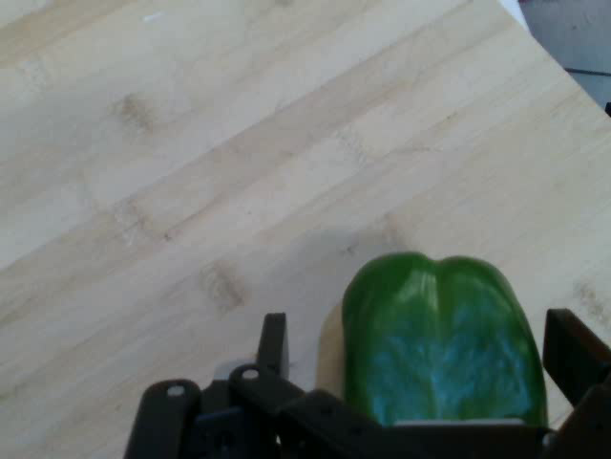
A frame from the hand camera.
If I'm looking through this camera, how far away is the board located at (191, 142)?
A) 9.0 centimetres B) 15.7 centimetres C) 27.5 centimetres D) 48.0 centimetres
C
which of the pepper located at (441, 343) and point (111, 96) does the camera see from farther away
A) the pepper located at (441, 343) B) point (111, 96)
B
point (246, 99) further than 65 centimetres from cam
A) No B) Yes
A
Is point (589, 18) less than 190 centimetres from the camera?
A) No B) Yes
B
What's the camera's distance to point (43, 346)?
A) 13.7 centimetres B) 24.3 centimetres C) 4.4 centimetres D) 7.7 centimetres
B
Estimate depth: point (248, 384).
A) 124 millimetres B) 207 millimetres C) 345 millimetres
A
